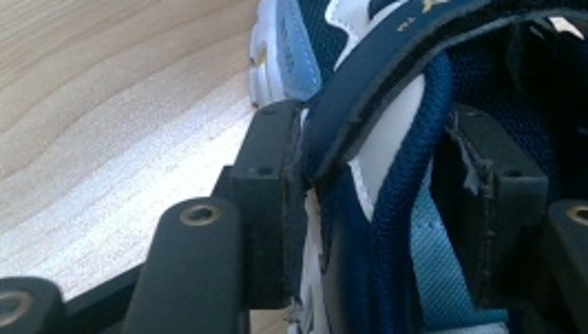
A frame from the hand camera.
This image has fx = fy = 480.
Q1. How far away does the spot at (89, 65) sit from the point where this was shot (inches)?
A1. Roughly 7.0 inches

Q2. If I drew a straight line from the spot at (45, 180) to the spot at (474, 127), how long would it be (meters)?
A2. Roughly 0.139 meters

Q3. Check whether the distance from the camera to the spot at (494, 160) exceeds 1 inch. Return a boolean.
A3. True

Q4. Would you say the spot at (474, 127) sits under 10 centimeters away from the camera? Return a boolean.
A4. True

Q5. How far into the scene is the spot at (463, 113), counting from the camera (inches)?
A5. Roughly 3.6 inches

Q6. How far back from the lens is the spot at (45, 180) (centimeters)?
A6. Roughly 16.5 centimeters

